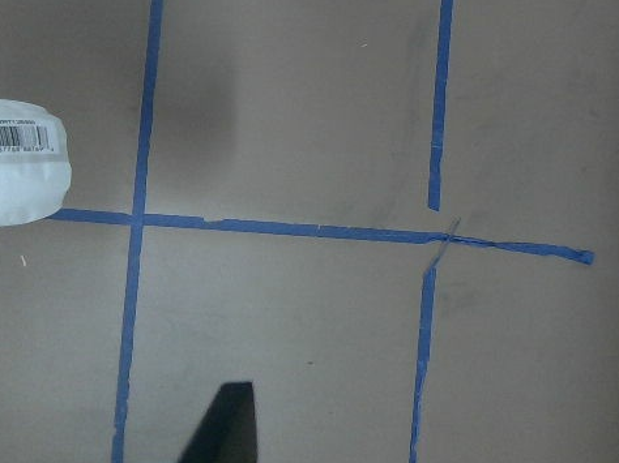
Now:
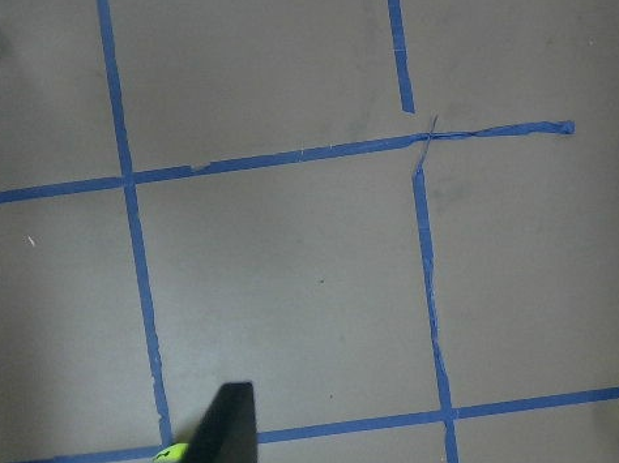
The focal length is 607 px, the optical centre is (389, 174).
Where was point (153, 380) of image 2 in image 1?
[114, 431]
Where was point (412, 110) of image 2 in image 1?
[436, 207]
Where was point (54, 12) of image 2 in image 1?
[103, 39]
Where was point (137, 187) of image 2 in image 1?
[145, 228]
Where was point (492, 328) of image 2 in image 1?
[474, 445]
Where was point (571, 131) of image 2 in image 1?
[589, 261]
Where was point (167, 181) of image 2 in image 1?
[176, 229]
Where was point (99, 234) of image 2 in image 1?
[95, 268]
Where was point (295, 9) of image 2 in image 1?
[342, 86]
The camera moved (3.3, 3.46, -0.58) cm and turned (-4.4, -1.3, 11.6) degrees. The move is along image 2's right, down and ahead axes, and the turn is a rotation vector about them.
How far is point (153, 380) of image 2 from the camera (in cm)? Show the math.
In image 1: (114, 431)
Lens distortion: small
Without the rotation = (114, 431) rotated by (4.4, 1.3, -11.6) degrees = (189, 422)
Shift in y = 422 - 380 = 42 px
Pixels from centre = 422 - 174 = 248 px
Depth = (focal length * move down - pixels from centre * move ahead) / shift = (607 * 3.46 - 248 * (-0.58)) / 42 = (2100.22 - (-143.84)) / 42 = 2244.06 / 42 = 53.4 cm
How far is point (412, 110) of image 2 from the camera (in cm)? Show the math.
In image 1: (436, 207)
Lens distortion: small
Without the rotation = (436, 207) rotated by (4.4, 1.3, -11.6) degrees = (451, 149)
Shift in x = 451 - 412 = 39 px
Pixels from centre = 451 - 389 = 62 px
Depth = (focal length * move right - pixels from centre * move ahead) / shift = (607 * 3.3 - 62 * (-0.58)) / 39 = (2003.1 - (-35.96)) / 39 = 2039.06 / 39 = 52.3 cm
